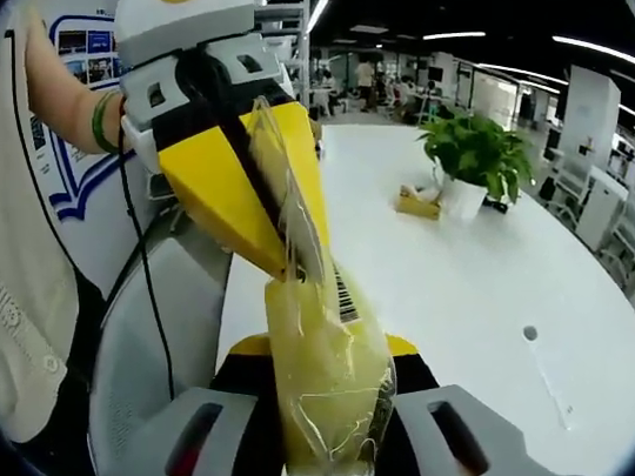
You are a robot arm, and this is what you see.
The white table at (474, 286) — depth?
I'd estimate 18.5 in.
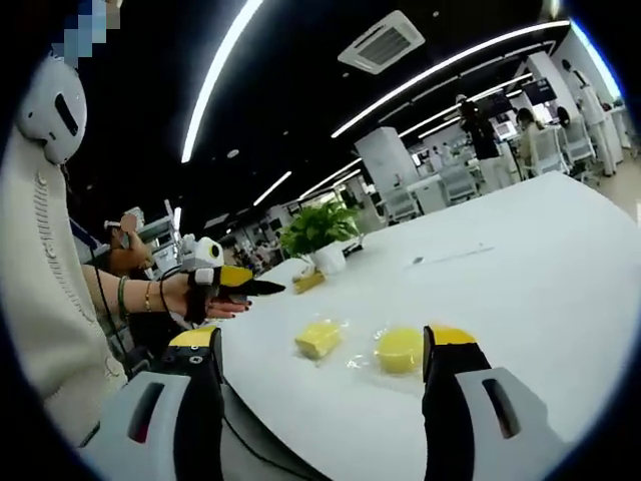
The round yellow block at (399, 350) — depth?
I'd estimate 10.4 in.
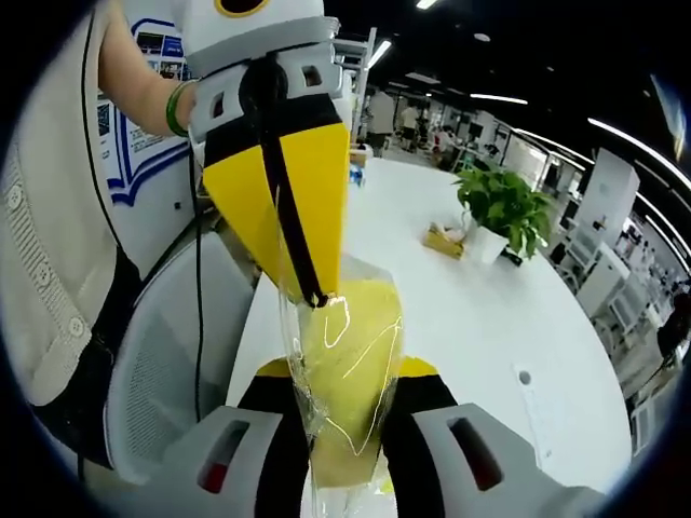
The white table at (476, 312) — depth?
I'd estimate 19.7 in.
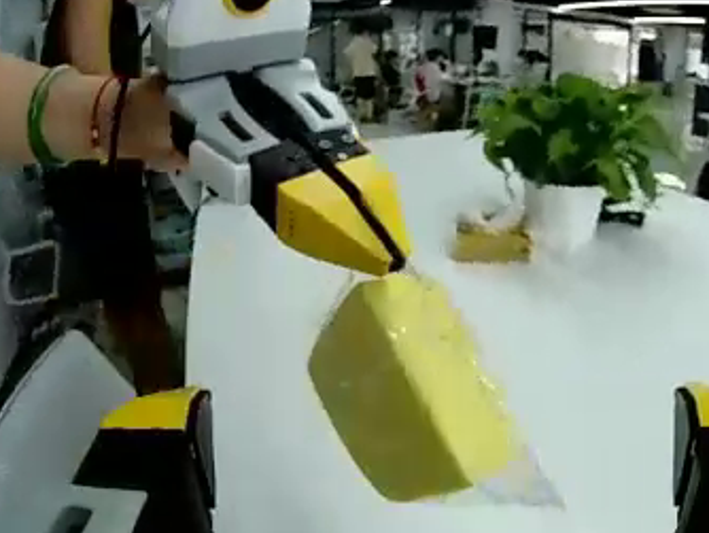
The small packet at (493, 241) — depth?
I'd estimate 28.7 in.
